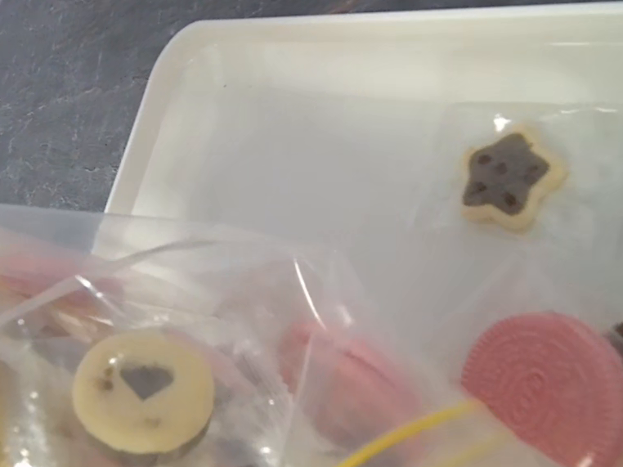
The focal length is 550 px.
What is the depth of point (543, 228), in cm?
16.3
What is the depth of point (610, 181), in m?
0.153
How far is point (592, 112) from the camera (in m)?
0.159
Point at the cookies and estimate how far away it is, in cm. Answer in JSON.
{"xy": [549, 392], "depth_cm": 14.2}
